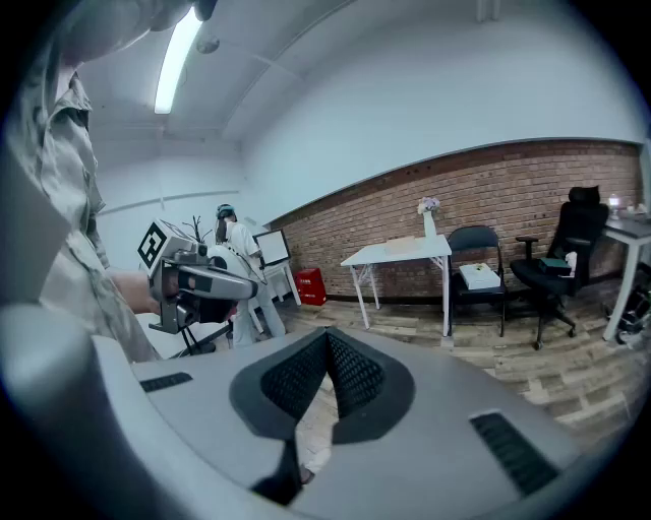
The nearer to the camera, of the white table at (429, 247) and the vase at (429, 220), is the white table.
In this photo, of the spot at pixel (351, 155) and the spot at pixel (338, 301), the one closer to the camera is the spot at pixel (351, 155).
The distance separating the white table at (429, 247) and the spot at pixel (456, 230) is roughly 49 centimeters.
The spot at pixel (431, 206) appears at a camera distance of 115 centimeters.
